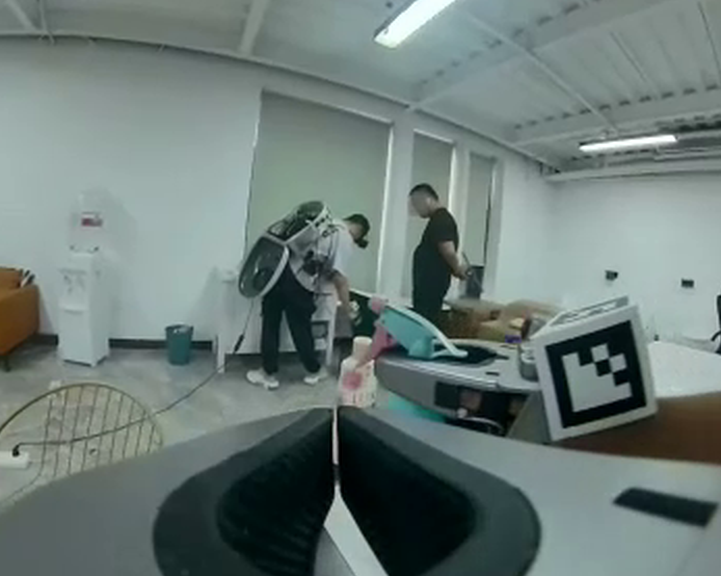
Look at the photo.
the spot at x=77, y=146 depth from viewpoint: 1.72m
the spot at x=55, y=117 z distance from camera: 1.56m
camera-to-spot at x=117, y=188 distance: 1.96m
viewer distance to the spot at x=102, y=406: 1.47m
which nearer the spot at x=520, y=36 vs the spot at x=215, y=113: The spot at x=520, y=36
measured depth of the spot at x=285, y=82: 2.45m
